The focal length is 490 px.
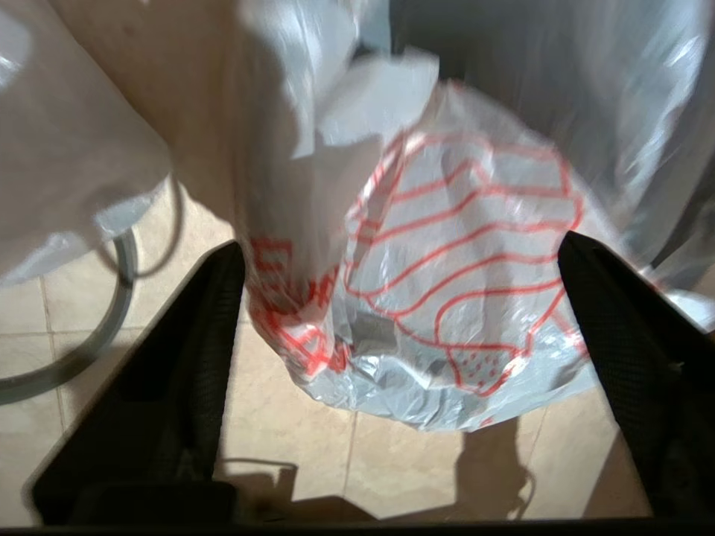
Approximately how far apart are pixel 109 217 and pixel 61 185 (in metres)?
0.044

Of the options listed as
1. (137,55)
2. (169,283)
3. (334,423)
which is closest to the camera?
(137,55)

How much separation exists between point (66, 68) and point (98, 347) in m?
0.252

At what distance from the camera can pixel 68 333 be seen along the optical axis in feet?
1.437

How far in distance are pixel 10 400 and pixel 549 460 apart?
2.421ft

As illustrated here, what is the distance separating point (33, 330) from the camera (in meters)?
0.427

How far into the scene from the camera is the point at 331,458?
614mm

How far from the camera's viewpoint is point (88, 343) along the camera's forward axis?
0.447 meters

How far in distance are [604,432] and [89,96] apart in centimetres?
85.5

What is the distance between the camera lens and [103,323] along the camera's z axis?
445 millimetres

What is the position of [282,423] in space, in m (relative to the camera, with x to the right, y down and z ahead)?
(-0.087, 0.179, 0.558)

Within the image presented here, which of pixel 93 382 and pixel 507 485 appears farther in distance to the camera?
pixel 507 485

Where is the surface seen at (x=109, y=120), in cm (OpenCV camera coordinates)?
(-16.4, -9.7, 32.0)

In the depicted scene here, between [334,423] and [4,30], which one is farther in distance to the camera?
[334,423]

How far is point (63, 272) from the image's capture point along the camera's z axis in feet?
1.372

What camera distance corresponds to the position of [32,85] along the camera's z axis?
0.962 feet

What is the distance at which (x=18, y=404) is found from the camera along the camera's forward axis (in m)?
0.447

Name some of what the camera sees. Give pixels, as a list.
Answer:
- printed film (462,246)
